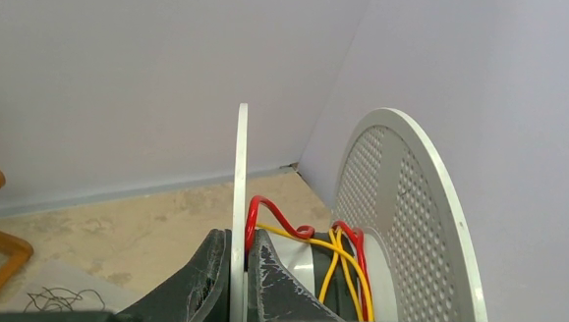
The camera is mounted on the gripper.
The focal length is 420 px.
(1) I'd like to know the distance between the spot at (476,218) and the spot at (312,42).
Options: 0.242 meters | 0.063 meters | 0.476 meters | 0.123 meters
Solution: 0.476 meters
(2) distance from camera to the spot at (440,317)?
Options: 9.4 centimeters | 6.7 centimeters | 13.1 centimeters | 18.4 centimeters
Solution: 13.1 centimeters
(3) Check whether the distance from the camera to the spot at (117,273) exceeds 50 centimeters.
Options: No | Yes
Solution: Yes
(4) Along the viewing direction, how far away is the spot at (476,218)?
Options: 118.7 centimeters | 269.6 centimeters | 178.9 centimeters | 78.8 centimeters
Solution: 78.8 centimeters
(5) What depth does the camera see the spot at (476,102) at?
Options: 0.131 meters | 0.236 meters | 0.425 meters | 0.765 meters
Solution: 0.765 meters
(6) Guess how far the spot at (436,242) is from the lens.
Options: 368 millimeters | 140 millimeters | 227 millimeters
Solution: 140 millimeters
